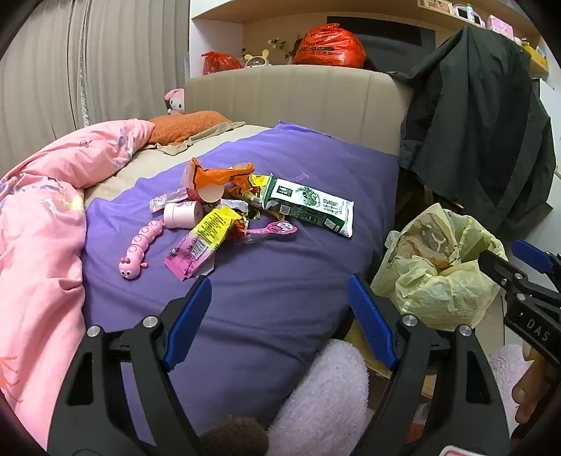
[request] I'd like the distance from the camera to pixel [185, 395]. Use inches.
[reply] It's 6.0 in away.
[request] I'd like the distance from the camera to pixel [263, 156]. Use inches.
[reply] It's 25.4 in away.
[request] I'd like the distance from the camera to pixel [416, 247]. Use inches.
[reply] It's 11.5 in away.
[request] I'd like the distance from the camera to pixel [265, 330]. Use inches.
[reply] It's 8.7 in away.
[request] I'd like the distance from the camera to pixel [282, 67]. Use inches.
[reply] It's 33.1 in away.
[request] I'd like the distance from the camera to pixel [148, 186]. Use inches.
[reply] It's 19.7 in away.
